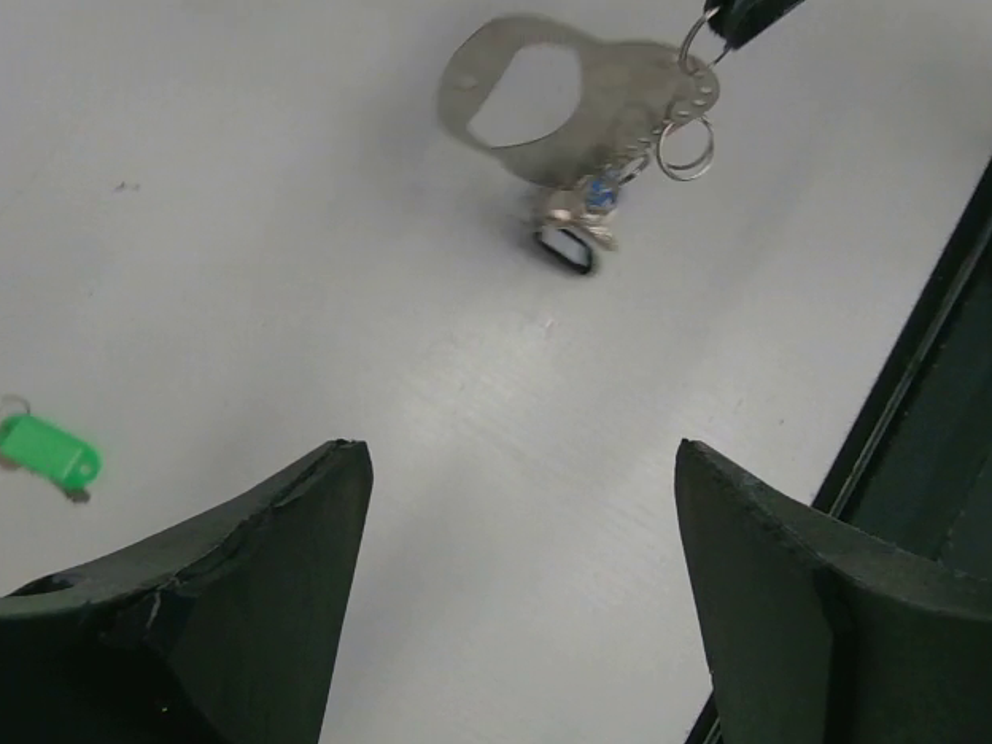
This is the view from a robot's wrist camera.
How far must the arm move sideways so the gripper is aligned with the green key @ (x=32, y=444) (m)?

left: 0.233 metres

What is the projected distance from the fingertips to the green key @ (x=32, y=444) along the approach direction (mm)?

~99 millimetres

